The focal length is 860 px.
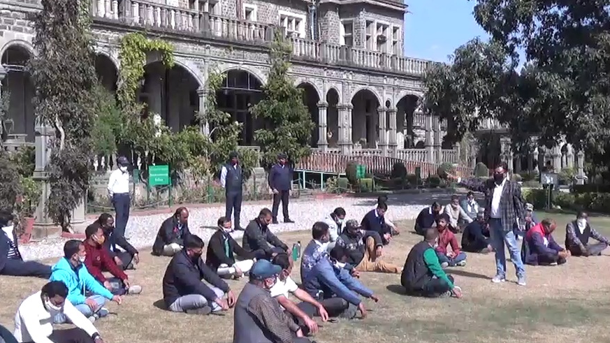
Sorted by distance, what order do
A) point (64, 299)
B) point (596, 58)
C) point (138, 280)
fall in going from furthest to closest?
point (596, 58)
point (138, 280)
point (64, 299)

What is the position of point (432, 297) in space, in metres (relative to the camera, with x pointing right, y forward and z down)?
(1.73, 11.69, 1.72)

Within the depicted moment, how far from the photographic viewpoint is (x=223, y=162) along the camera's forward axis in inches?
1047

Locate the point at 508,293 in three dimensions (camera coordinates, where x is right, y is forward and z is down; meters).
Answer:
(2.88, 12.22, 1.72)

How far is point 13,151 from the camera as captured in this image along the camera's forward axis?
16453 mm

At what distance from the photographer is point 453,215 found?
1786cm

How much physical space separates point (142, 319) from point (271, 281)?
8.21 ft

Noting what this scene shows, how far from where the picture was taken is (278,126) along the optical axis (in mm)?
29042

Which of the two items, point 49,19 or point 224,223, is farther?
point 49,19

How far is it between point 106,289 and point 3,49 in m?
8.04

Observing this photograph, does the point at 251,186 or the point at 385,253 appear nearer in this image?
the point at 385,253

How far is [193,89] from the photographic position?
28.7m

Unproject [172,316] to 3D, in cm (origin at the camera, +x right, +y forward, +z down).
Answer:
(-158, 1017, 173)

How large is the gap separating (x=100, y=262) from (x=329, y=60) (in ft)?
75.0

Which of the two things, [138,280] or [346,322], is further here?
[138,280]

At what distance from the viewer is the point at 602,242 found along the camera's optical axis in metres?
16.2

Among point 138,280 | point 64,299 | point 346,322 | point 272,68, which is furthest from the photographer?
point 272,68

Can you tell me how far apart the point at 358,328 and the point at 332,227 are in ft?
14.6

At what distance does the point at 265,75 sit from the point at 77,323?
2183 centimetres

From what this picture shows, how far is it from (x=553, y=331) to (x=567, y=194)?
55.8 feet

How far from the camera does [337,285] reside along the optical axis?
33.1 ft

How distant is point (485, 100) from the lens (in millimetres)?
25012

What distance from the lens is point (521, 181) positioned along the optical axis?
38388mm
